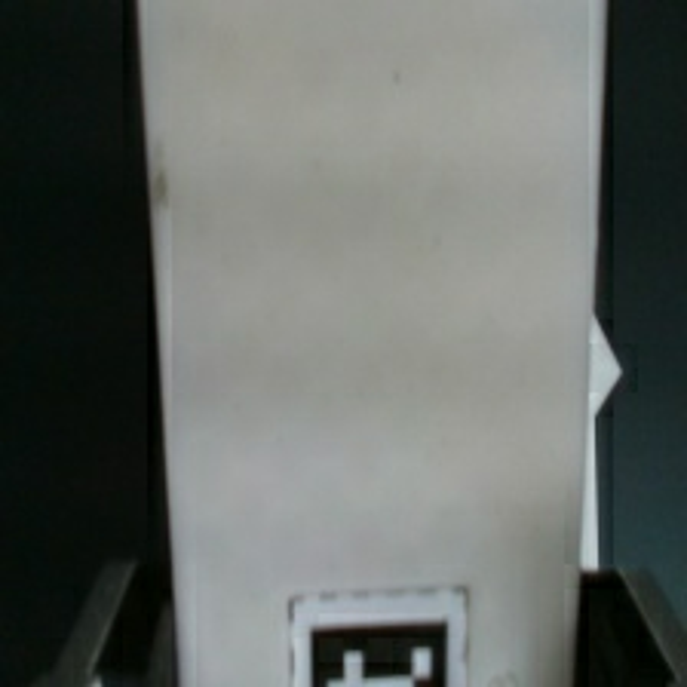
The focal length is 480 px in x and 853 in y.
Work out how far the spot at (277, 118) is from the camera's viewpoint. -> 0.063 m
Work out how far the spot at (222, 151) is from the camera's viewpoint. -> 0.063 m
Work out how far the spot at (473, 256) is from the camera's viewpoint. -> 0.065 m
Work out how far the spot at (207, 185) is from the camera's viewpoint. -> 0.063 m
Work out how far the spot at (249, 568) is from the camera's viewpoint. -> 0.069 m
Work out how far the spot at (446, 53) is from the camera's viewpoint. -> 0.063 m
